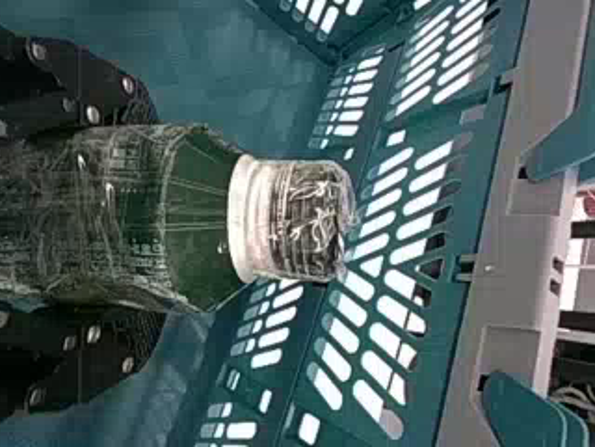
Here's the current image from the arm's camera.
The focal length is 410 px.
For this image, determine the depth of pixel 389,155. Tell me briefly. The depth of pixel 389,155 is 0.245 meters.
Give me the depth of pixel 517,354. Answer in a sentence. In this image, the depth of pixel 517,354 is roughly 0.130 meters.
Need to know if pixel 592,246 is further from the camera than pixel 194,395. Reply YES or NO. YES.
Find the distance between pixel 527,228 and the camera. Answer in a sentence. The distance from the camera to pixel 527,228 comes out to 0.146 meters.
Quick one: how much further out is pixel 166,397 than pixel 489,84? Answer in a sentence. The depth of pixel 166,397 exceeds that of pixel 489,84 by 0.096 meters.
In the actual world, pixel 389,155 is how far from pixel 592,246? Answer in a sentence. In the real scene, pixel 389,155 and pixel 592,246 are separated by 2.476 meters, point to point.
